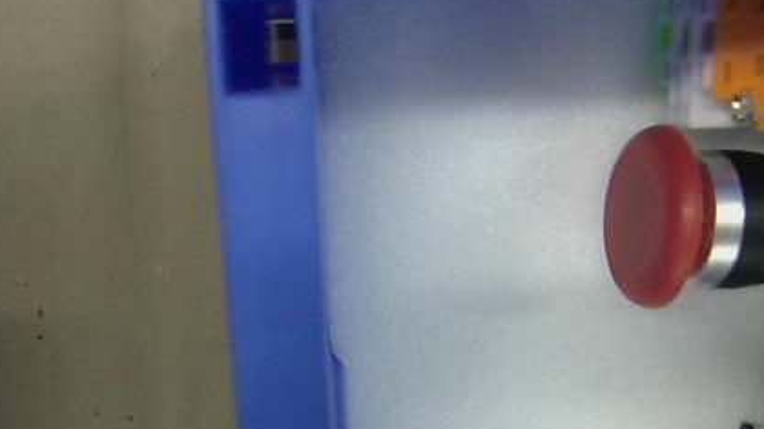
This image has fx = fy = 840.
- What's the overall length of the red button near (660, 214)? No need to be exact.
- 2 inches.
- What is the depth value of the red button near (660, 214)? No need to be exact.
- 8 inches.
